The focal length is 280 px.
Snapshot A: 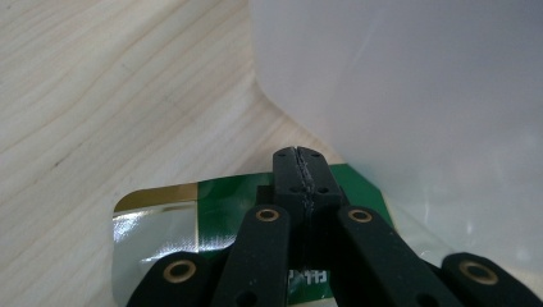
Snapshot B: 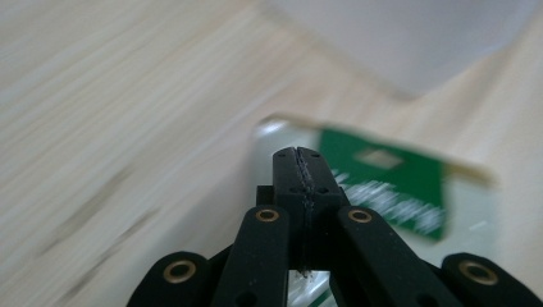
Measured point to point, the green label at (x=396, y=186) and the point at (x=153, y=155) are 131 millimetres apart.
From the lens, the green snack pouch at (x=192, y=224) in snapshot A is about 105 millimetres away.
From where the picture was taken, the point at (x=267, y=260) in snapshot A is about 55 millimetres away.
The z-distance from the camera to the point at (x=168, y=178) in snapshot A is 109 millimetres.
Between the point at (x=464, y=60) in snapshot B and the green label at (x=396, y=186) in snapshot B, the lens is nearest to the green label at (x=396, y=186) in snapshot B.
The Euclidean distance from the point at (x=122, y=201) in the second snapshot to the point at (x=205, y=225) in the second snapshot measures 43 millimetres.
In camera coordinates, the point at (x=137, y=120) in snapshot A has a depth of 116 millimetres.
